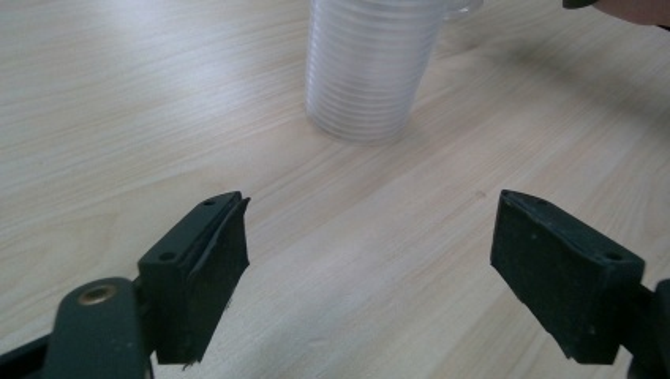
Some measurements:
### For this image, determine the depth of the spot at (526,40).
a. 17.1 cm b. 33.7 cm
b

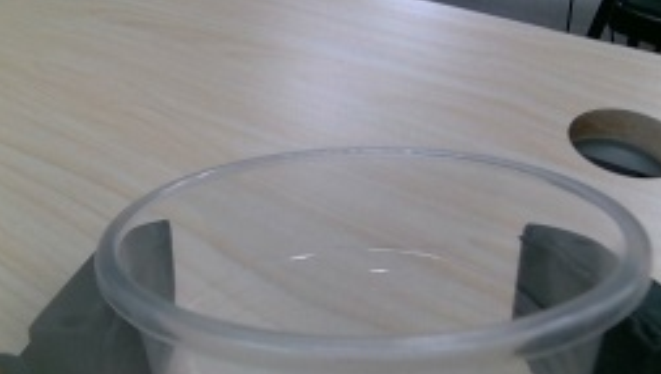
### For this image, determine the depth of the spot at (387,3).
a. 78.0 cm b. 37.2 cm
b

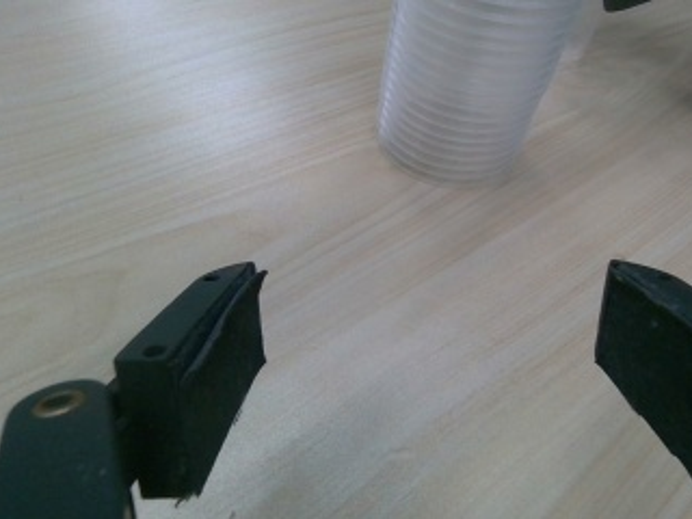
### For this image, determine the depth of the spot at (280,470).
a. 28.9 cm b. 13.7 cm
b

